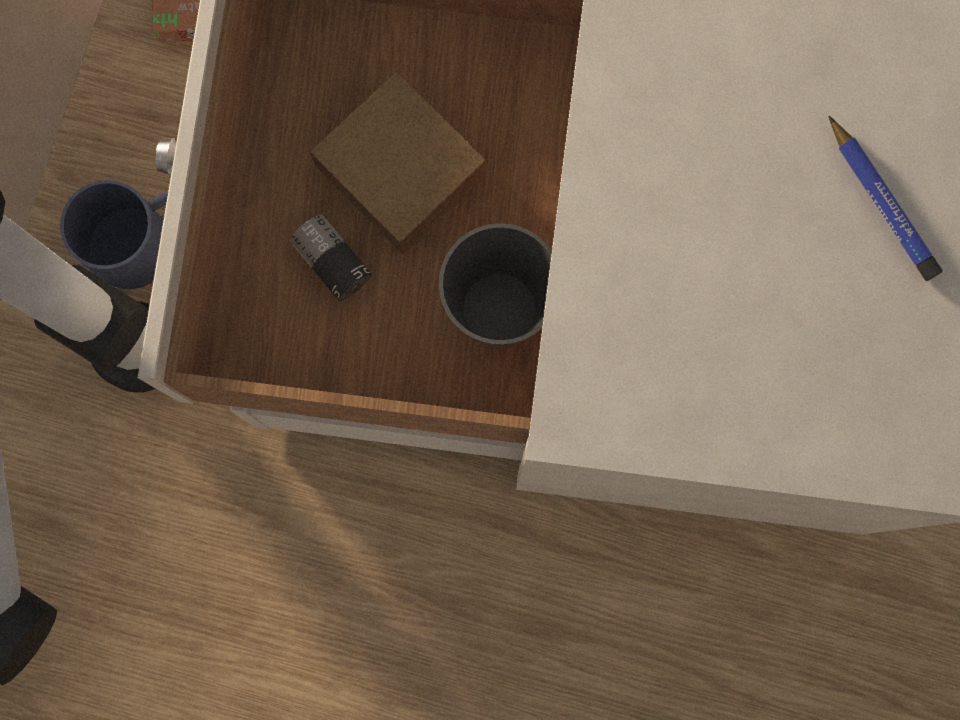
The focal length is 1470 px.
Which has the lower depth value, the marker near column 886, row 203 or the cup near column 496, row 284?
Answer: The marker
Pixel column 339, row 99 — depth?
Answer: 1181mm
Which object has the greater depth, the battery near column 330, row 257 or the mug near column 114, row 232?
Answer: The mug
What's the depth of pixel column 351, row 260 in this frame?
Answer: 1131mm
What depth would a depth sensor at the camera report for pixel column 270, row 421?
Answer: 1238mm
